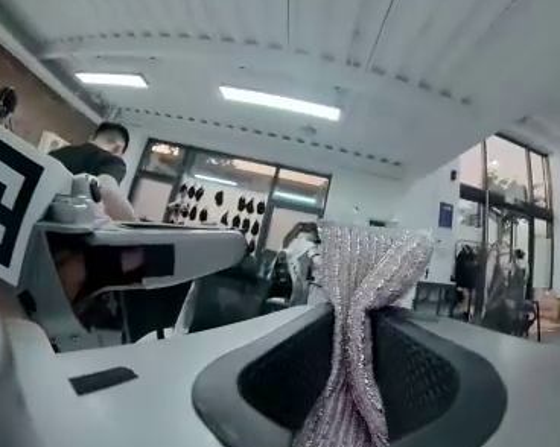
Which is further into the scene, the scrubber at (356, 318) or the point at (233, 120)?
the point at (233, 120)
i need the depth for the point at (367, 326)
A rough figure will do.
10 cm
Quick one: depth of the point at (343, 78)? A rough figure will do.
172 cm
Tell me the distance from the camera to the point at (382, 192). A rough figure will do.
327 cm
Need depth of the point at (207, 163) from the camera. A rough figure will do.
396 cm
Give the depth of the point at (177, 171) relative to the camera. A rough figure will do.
400 cm
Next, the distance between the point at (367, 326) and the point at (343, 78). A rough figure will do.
214 cm
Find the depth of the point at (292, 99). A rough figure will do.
192 cm
